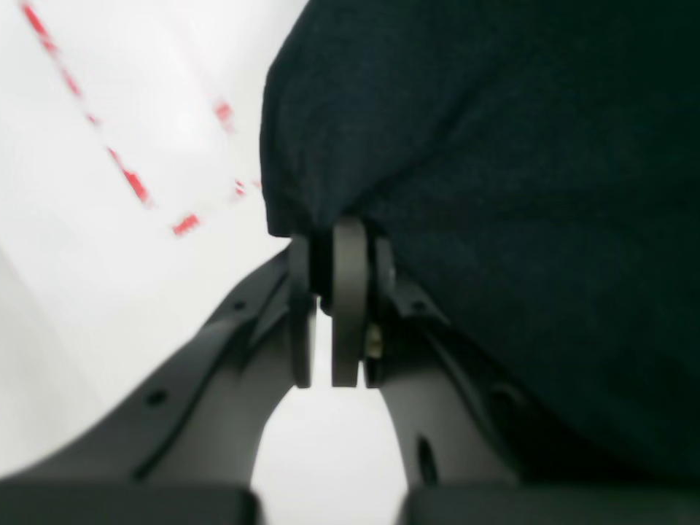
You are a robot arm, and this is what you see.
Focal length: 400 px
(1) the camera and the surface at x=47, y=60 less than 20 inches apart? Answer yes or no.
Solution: yes
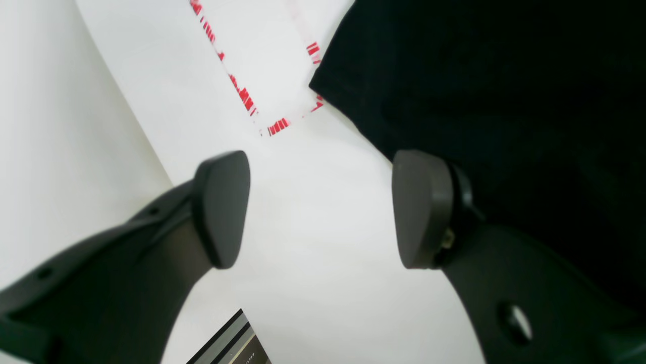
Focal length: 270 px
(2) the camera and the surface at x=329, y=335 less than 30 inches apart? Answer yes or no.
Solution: yes
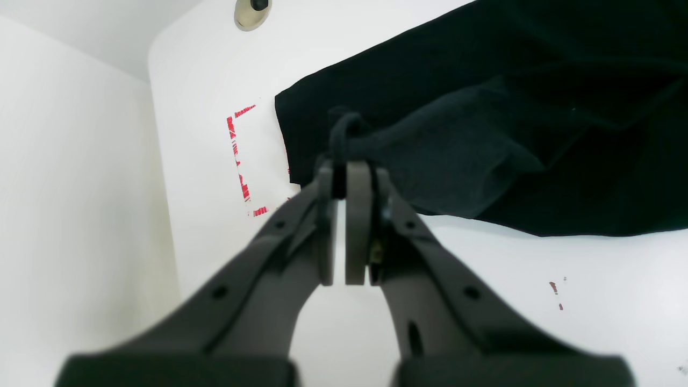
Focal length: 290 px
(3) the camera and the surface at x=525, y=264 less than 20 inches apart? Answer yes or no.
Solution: yes
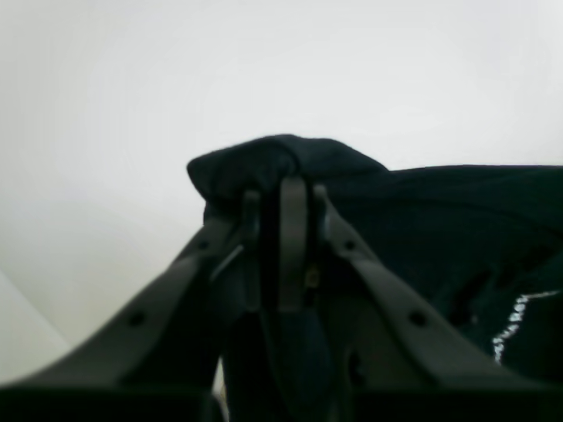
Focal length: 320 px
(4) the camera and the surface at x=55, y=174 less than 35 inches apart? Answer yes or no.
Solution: yes
